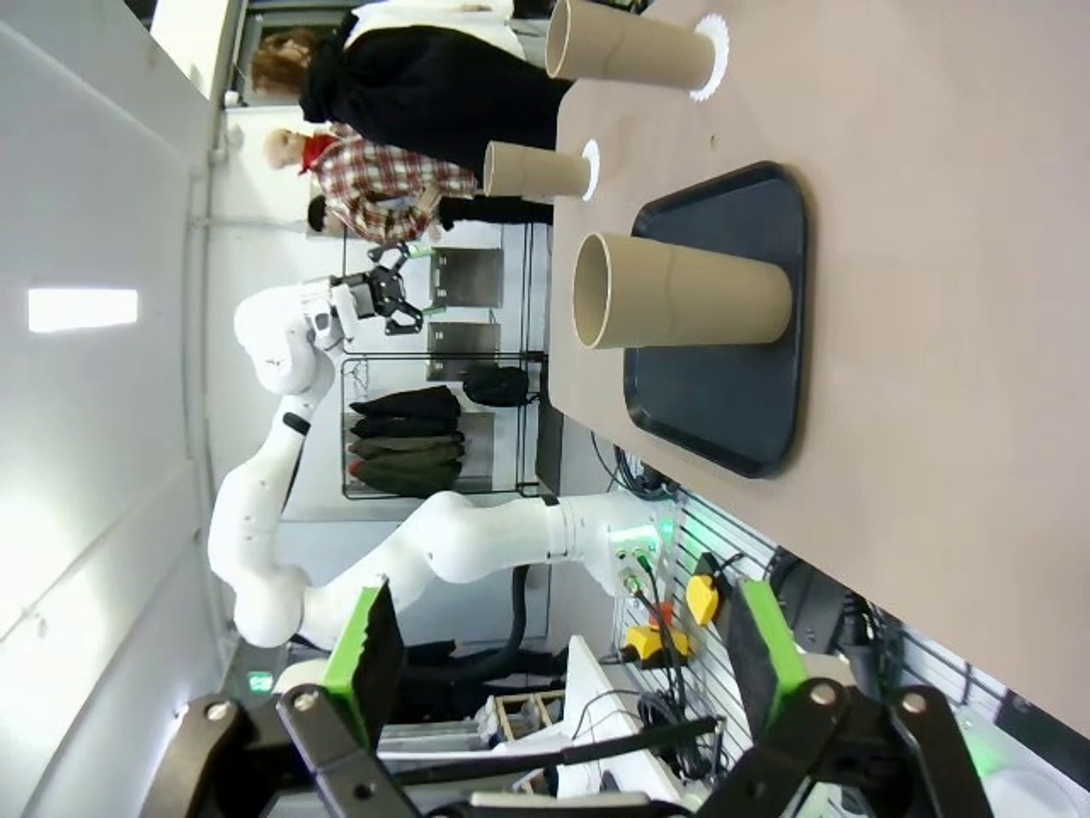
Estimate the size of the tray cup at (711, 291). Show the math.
Real span ≈ 17.3 cm
Edge pixels: (573, 291), (791, 291)
Span in pixels = 791 - 573 = 218 px
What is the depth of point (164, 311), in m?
3.281
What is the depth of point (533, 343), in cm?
427.0
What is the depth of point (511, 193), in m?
0.911
